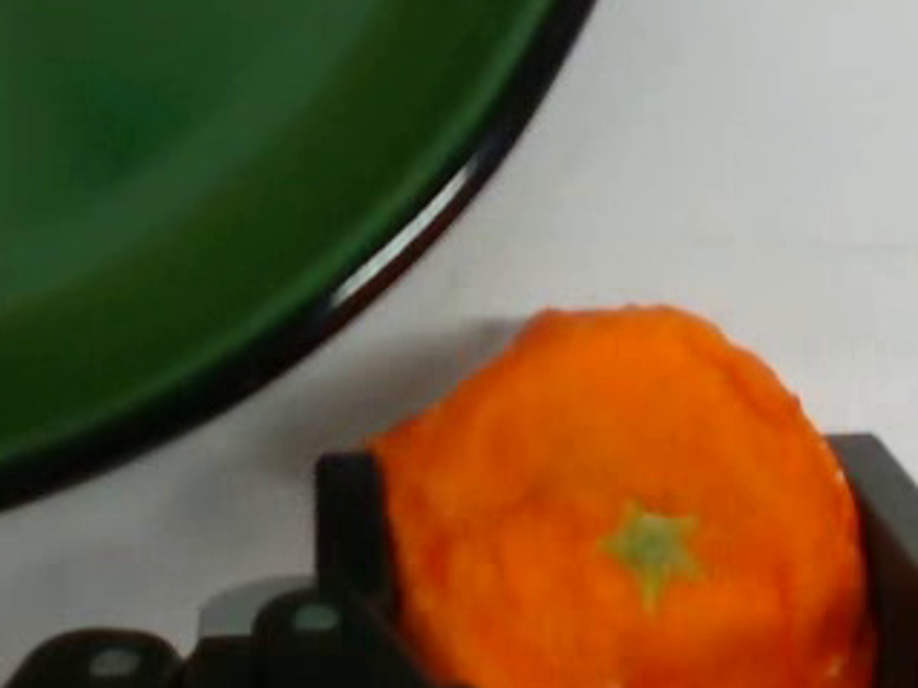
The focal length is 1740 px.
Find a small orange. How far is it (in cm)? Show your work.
Pixel: (623, 513)
Edges: (403, 599), (857, 524)
Span in pixels = sqrt((857 - 403)^2 + (599 - 524)^2) = 460 px
Actual span ≈ 4.5 cm
Distance from the camera = focal length * actual span / span in pixels = 1740 * 4.5 / 460 = 17.0 cm
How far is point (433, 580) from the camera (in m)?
0.17
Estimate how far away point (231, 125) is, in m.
0.20
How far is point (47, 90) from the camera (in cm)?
20.6
